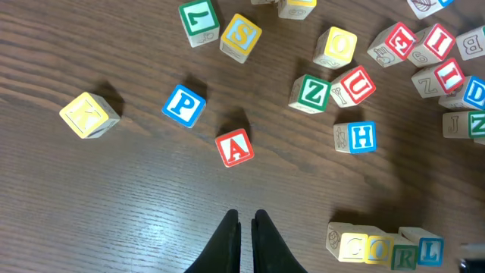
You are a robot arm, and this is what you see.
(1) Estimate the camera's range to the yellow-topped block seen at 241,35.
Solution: 231 mm
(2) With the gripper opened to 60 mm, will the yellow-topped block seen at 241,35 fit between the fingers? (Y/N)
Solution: Y
